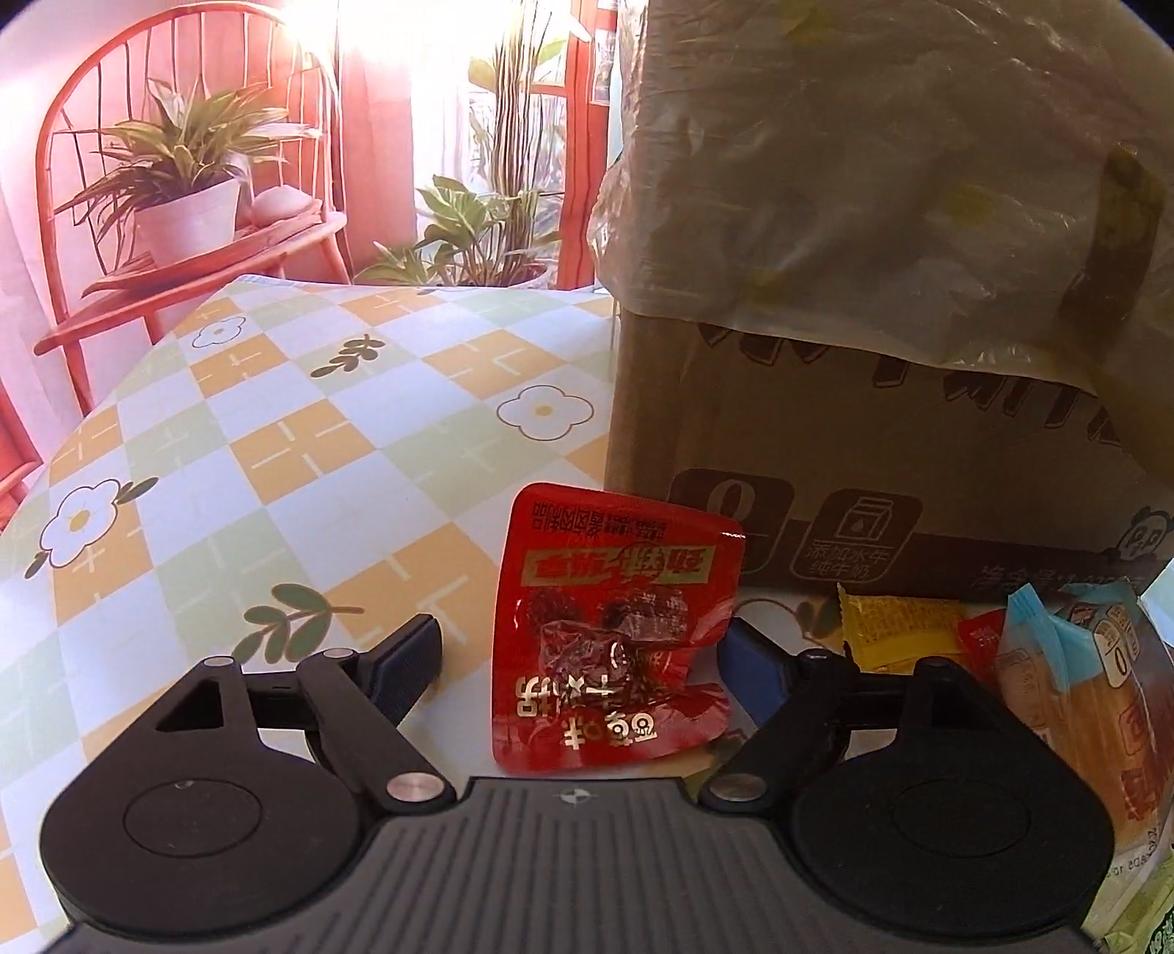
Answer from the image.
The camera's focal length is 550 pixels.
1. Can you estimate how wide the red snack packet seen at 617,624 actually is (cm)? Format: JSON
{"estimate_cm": 5.8}
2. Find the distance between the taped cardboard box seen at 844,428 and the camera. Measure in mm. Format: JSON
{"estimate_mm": 128}
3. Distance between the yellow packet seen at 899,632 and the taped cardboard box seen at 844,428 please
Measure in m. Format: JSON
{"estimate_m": 0.079}
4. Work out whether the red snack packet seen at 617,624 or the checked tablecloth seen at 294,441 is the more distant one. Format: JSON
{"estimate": "checked tablecloth"}
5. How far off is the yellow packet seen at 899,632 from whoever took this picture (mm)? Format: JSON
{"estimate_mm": 156}
